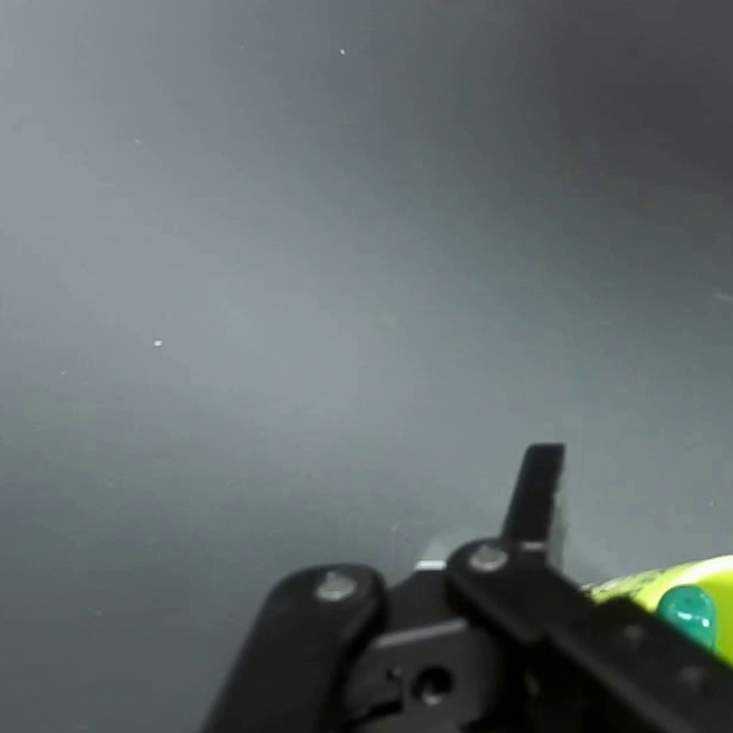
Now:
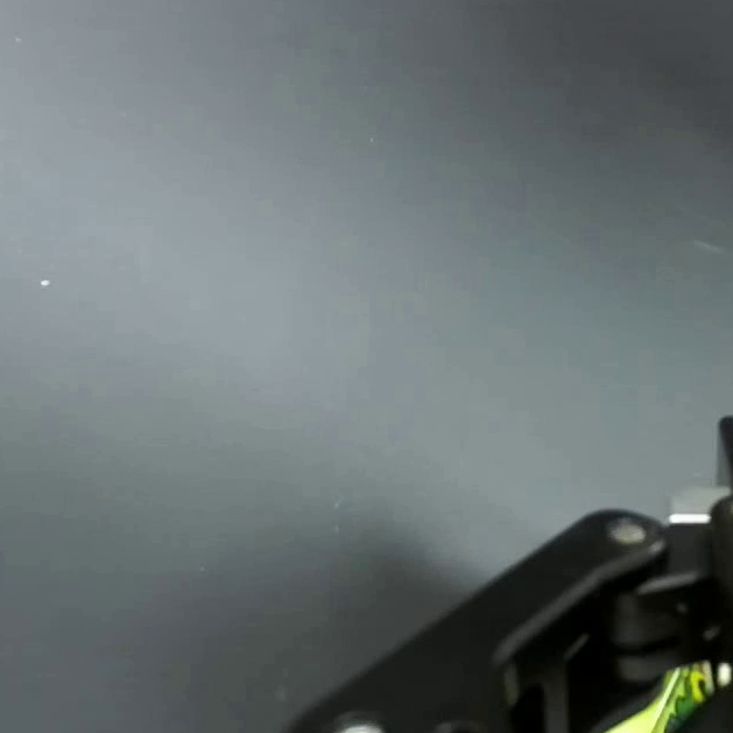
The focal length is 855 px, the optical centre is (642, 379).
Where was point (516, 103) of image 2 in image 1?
[550, 175]
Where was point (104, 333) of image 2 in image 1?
[202, 388]
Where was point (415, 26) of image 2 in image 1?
[461, 112]
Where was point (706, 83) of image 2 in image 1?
[723, 148]
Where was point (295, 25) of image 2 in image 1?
[359, 117]
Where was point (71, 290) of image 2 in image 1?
[176, 353]
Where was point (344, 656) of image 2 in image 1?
hidden
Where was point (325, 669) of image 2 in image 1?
hidden
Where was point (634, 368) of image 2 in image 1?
[654, 410]
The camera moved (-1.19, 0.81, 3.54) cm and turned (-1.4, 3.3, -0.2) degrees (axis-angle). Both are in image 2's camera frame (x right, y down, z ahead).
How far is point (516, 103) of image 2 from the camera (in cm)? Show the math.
In image 1: (550, 175)
Lens distortion: small
With the camera's turn undone = (550, 175) rotated by (1.4, -3.3, 0.2) degrees = (500, 151)
Shift in y = 151 - 103 = 48 px
Pixels from centre = 151 - 379 = -228 px
Depth = (focal length * move down - pixels from centre * move ahead) / shift = (855 * 0.81 - (-228) * 3.54) / 48 = (692.55 - (-807.12)) / 48 = 1499.67 / 48 = 31.2 cm
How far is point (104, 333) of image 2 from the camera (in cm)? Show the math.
In image 1: (202, 388)
Lens distortion: small
With the camera's turn undone = (202, 388) rotated by (1.4, -3.3, 0.2) degrees = (138, 365)
Shift in x = 138 - 104 = 34 px
Pixels from centre = 138 - 642 = -504 px
Depth = (focal length * move right - pixels from centre * move ahead) / shift = (855 * (-1.19) - (-504) * 3.54) / 34 = (-1017.45 - (-1784.16)) / 34 = 766.71 / 34 = 22.6 cm
